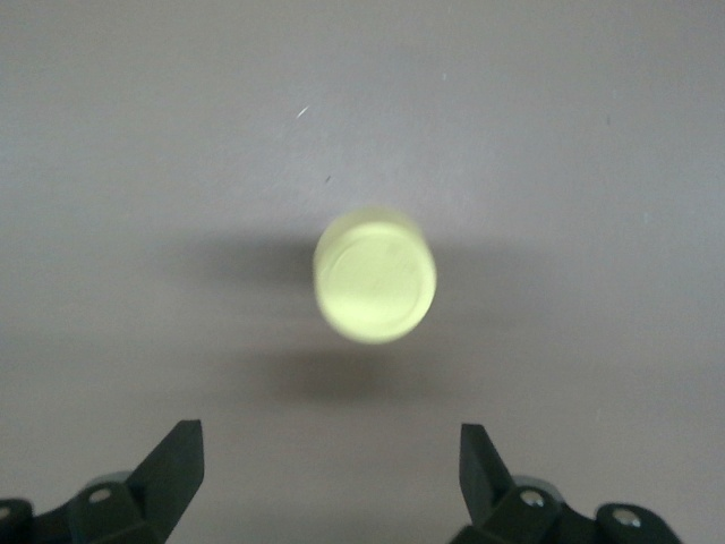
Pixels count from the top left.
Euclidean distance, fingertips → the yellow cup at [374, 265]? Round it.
Approximately 3 inches.
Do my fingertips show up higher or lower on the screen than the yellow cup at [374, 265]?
Lower.
